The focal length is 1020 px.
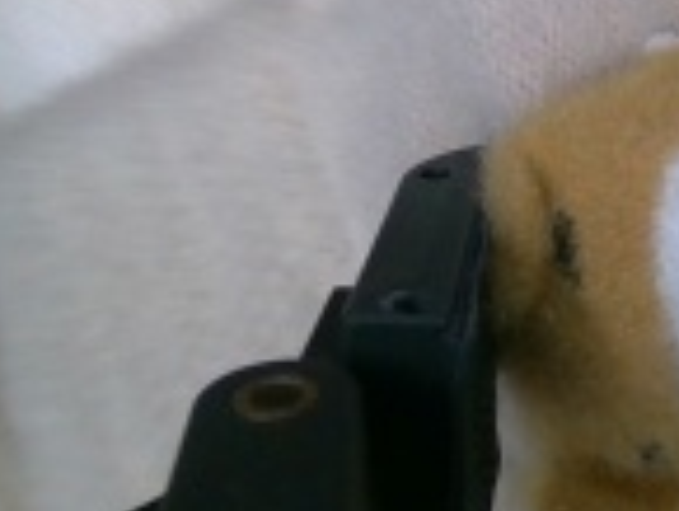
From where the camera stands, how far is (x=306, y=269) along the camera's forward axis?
0.161 m

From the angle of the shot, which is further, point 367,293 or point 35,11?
point 35,11

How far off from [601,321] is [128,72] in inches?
4.21

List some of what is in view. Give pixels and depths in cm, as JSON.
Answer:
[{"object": "glove", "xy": [344, 175], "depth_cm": 14.8}]

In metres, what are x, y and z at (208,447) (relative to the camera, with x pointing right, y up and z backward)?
(-0.008, -0.012, -0.068)

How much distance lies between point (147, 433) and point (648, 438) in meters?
0.101

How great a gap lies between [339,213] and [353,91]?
0.023m

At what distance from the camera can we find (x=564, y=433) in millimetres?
90

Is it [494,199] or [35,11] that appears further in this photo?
[35,11]

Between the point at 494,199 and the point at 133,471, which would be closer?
the point at 494,199

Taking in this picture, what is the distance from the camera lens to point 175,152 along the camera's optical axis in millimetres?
168

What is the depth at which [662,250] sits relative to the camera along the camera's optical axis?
0.082 m

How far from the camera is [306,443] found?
0.068m

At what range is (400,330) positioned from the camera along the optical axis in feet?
0.242

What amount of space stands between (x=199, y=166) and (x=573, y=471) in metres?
0.093

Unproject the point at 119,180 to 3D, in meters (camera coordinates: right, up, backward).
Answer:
(-0.033, 0.012, -0.170)

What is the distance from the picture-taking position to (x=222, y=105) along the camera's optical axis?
0.166 m

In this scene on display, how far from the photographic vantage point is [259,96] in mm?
164
